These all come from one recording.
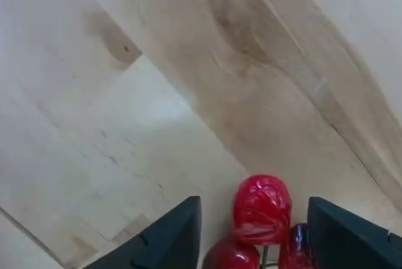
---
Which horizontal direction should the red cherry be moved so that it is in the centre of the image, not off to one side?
left
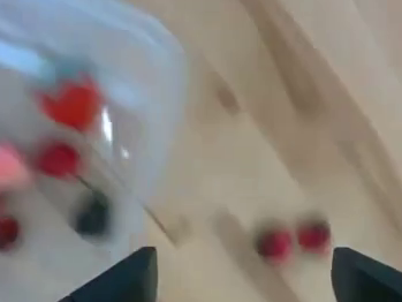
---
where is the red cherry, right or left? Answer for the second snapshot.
left
